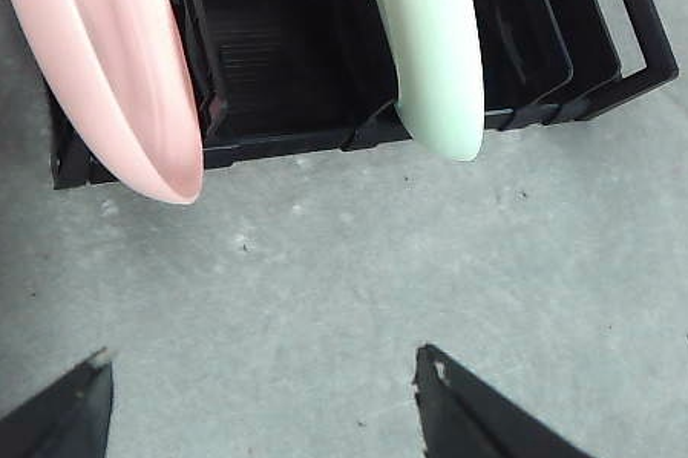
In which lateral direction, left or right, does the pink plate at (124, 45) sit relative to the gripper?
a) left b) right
a) left

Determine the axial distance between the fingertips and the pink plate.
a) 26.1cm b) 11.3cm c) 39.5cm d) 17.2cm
a) 26.1cm

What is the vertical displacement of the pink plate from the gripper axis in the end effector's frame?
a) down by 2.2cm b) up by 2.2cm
b) up by 2.2cm

